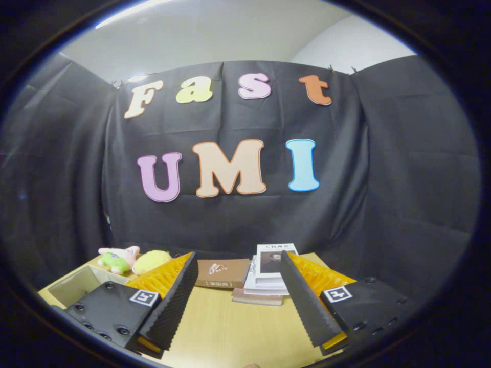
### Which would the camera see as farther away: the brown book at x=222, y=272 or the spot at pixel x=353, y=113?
The spot at pixel x=353, y=113.

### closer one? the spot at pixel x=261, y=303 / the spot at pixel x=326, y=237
The spot at pixel x=261, y=303.

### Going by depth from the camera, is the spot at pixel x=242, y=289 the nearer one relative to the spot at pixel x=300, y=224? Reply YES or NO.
YES.

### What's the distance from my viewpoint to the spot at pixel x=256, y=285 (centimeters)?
About 43.2 centimeters.

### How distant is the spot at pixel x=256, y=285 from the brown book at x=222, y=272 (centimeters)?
About 15.1 centimeters.

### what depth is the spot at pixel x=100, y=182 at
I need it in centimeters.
About 80.7 centimeters.

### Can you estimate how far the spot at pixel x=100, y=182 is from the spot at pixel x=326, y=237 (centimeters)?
About 147.5 centimeters.

